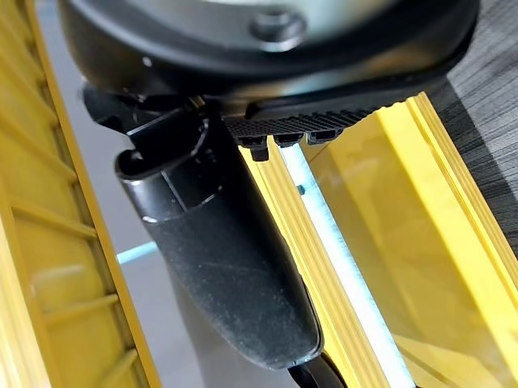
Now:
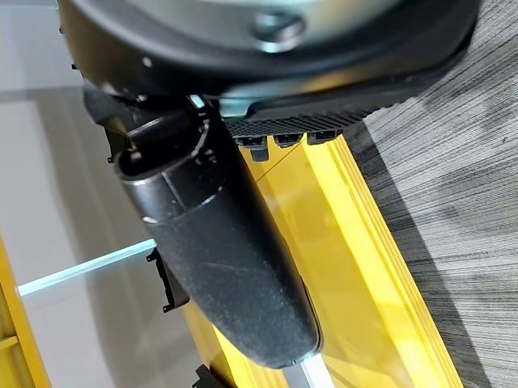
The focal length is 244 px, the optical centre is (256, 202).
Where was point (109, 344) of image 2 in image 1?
[186, 309]
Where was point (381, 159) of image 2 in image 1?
[468, 116]
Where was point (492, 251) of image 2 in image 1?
out of view
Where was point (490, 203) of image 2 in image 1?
out of view
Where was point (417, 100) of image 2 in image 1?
[513, 42]
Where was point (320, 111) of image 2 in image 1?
on the gripper
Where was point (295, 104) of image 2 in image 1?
on the gripper
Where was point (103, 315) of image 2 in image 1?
[180, 284]
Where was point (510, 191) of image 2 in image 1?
out of view
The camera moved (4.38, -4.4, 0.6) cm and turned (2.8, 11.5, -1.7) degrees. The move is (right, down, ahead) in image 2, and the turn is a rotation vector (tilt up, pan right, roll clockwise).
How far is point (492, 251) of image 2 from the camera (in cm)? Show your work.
In image 1: out of view, so can't triangulate
Depth by eye ≈ 55.5 cm
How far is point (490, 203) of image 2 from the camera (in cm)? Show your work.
In image 1: out of view, so can't triangulate
Depth by eye ≈ 53.6 cm
